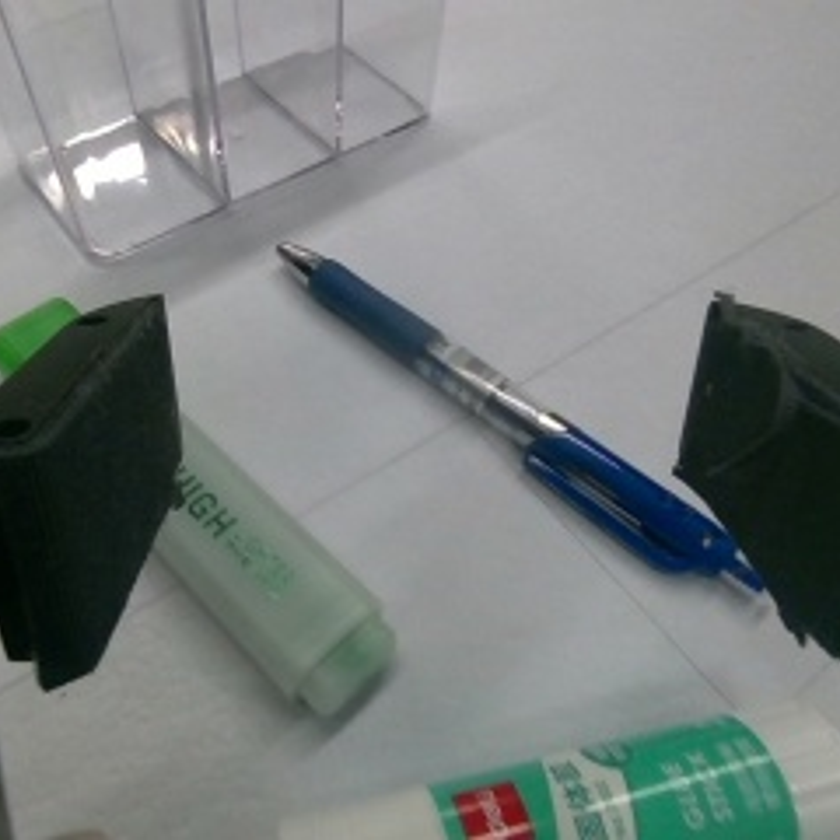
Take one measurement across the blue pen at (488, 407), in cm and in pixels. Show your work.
Actual size: about 13.9 cm
Opposite edges: (294, 272), (753, 593)
Apparent size = sqrt((753 - 294)^2 + (593 - 272)^2) = 560 px
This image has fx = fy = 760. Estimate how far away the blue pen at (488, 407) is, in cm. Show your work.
Depth = focal length * actual size / apparent size = 760 * 13.9 / 560 = 18.9 cm
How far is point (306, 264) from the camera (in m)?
0.209
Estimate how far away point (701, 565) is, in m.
0.164
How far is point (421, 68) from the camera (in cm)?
24.3
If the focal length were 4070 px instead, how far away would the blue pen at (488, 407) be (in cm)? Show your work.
Depth = focal length * actual size / apparent size = 4070 * 13.9 / 560 = 101.0 cm
